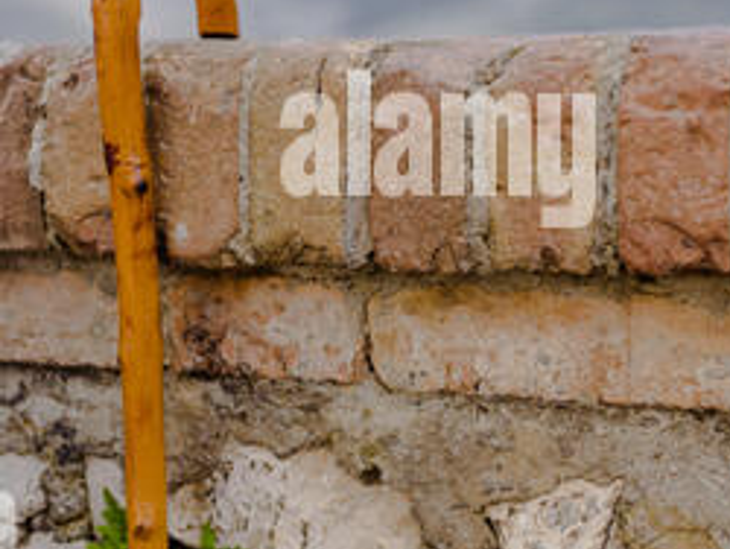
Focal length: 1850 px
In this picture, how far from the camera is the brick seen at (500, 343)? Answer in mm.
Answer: roughly 968 mm
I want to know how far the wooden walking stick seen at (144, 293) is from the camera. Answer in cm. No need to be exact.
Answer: roughly 97 cm
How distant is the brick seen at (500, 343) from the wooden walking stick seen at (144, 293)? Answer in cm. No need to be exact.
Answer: roughly 19 cm
